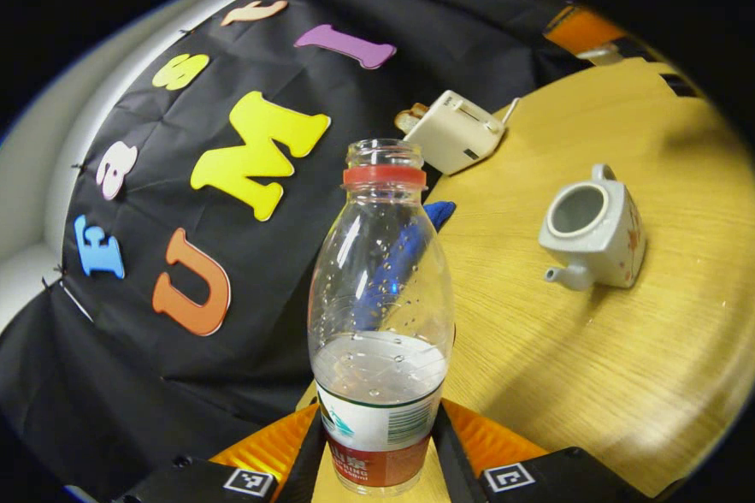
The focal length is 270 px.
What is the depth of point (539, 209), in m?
0.245
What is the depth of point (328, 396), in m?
0.098
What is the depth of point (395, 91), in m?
0.540
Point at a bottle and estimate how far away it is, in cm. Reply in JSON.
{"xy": [380, 311], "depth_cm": 8.7}
